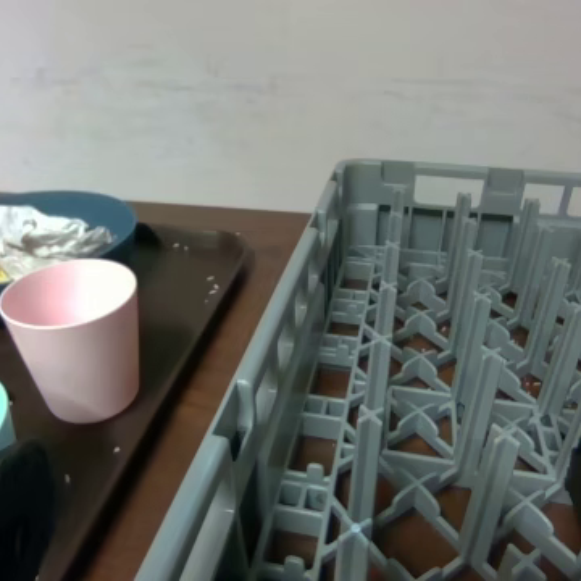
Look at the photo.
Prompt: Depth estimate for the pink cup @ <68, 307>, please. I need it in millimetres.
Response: 336 mm

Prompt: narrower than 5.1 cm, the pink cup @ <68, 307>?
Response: no

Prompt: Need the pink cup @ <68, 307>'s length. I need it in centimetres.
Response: 10 cm

